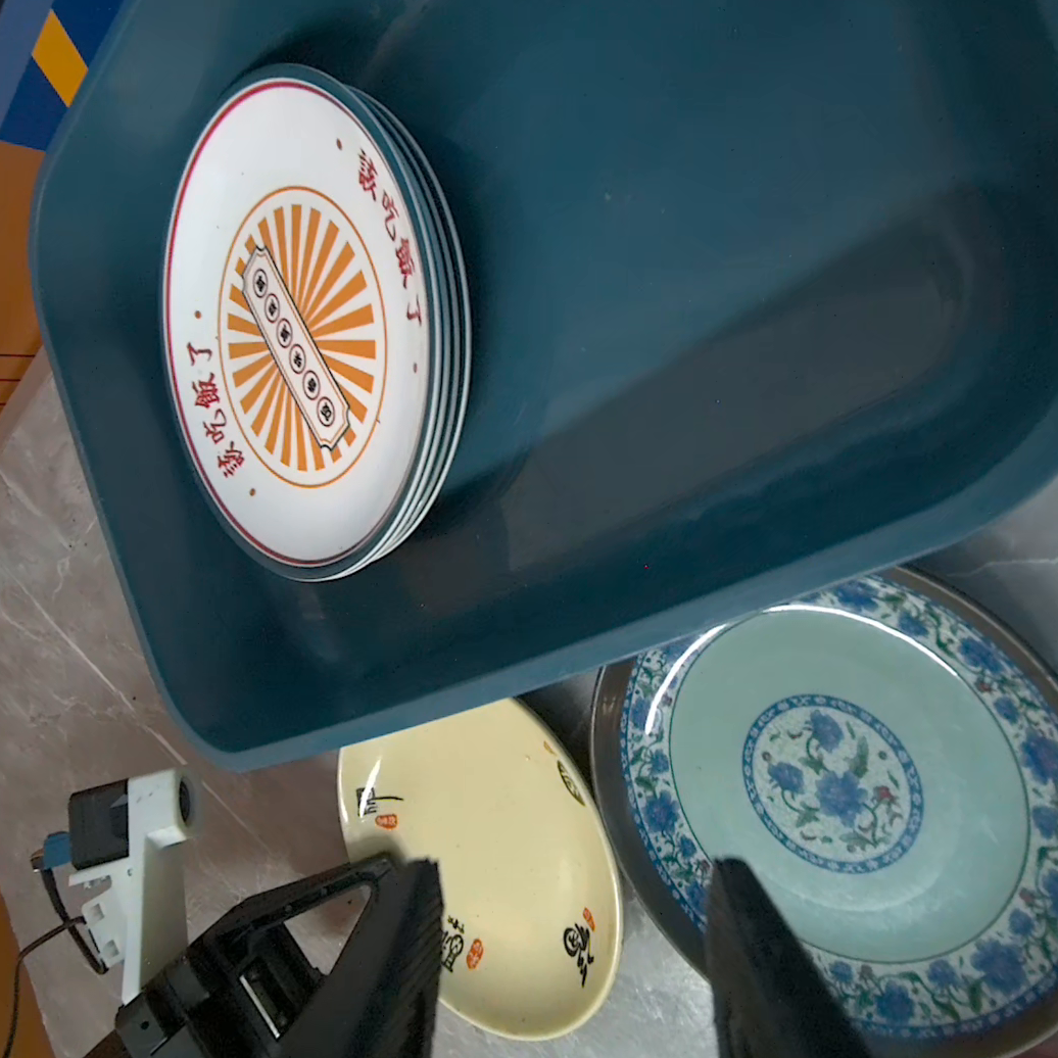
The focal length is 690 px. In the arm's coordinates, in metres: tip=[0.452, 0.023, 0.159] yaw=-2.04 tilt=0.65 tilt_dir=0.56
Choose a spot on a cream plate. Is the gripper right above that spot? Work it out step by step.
Cream plate: at (469, 791)
Spot straight below the gripper: (815, 614)
Gap right in the image ≈ -0.143 m
Gap up in the image ≈ -0.098 m
Image right, in the arm's axes = (cos(yaw), sin(yaw)) = (cos(-2.04), sin(-2.04)) = (-0.452, -0.892)
Image up, in the arm's axes = (-sin(yaw), cos(yaw)) = (0.892, -0.452)
Move = gap right * image right + gap up * image up = -0.143 * (-0.452, -0.892) + (-0.098) * (0.892, -0.452) = (-0.023, 0.172) m
Goal = tip + move = (0.452, 0.023) + (-0.023, 0.172) = (0.429, 0.195) m
Length of the move = sqrt((-0.023)^2 + 0.172^2) = 0.174 m
Lined up (within 0.02 m)? 0.174 >= 0.02, so no
